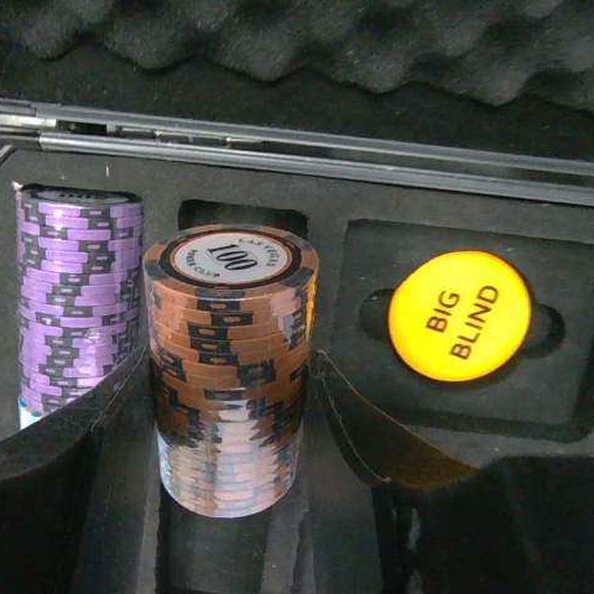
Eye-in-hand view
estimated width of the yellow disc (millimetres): 48
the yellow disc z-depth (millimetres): 186
